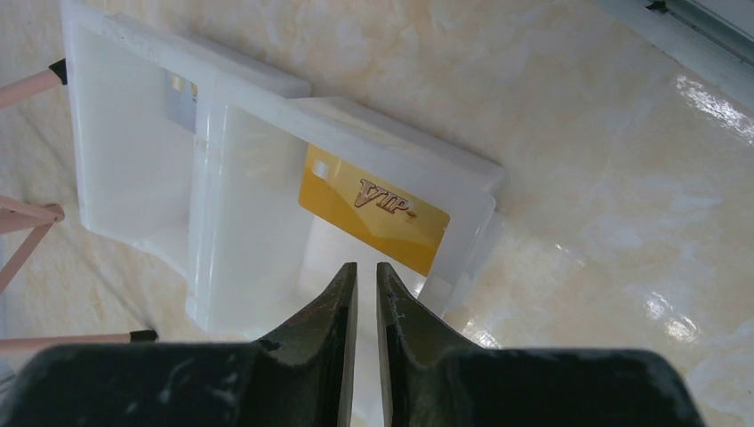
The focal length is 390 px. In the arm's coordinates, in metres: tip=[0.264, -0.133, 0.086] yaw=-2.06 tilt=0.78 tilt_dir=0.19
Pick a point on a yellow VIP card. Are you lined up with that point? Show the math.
Yellow VIP card: pixel (389, 218)
Going straight down, the gripper lands at: (415, 237)
Offset right in the picture ≈ -0.014 m
Offset up in the picture ≈ 0.007 m
Picture right, in the arm's axes = (cos(yaw), sin(yaw)) = (cos(-2.06), sin(-2.06)) = (-0.470, -0.883)
Picture up, in the arm's axes = (-sin(yaw), cos(yaw)) = (0.883, -0.470)
Move = offset right · picture right + offset up · picture up = -0.014 · (-0.470, -0.883) + 0.007 · (0.883, -0.470) = (0.013, 0.009) m
New position = tip + move = (0.264, -0.133) + (0.013, 0.009) = (0.277, -0.124) m
Distance to move = √(0.013² + 0.009²) = 0.016 m
Lined up (within 0.02 m)? 0.016 < 0.02, so yes
